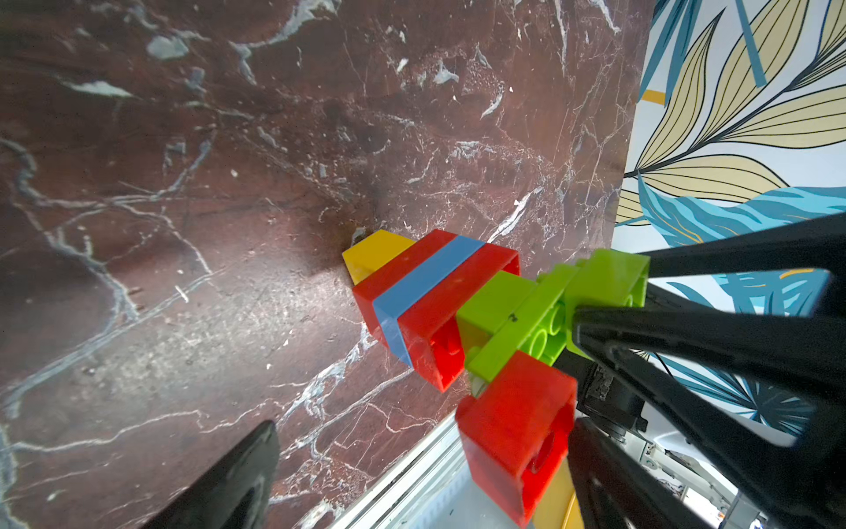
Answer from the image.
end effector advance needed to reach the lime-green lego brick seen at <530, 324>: 0.9 in.
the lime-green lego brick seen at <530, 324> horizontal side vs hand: Right.
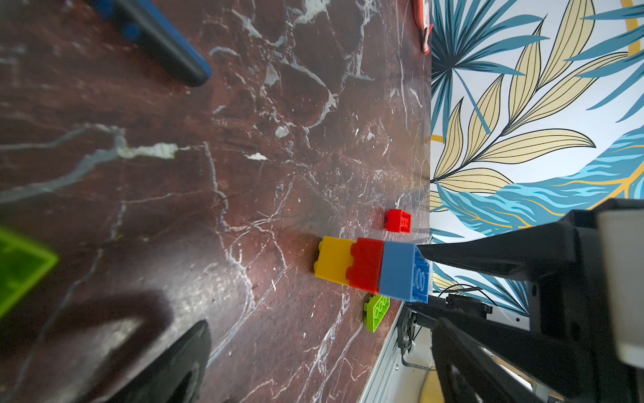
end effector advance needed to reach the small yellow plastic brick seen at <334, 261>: 2.9 in.
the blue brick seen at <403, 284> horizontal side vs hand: Right.
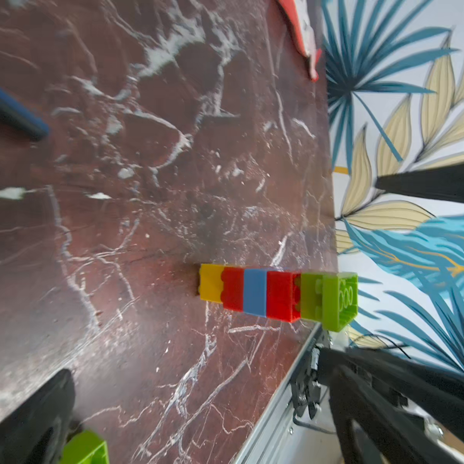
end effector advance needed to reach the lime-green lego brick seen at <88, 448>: 0.7 in.
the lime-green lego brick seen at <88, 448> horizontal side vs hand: Left.
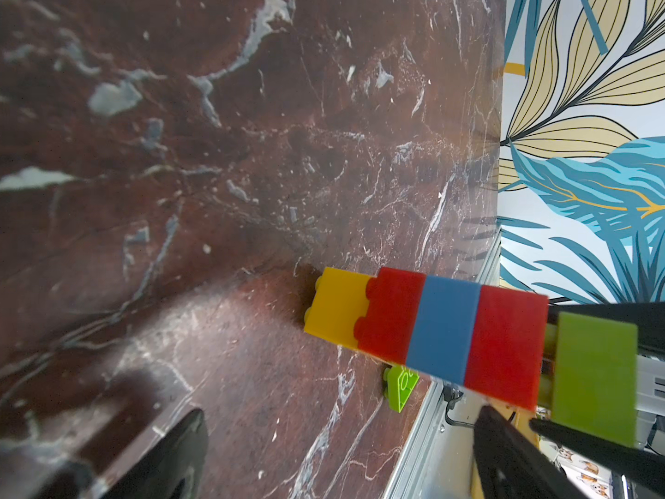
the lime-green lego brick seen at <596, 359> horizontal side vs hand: Right.
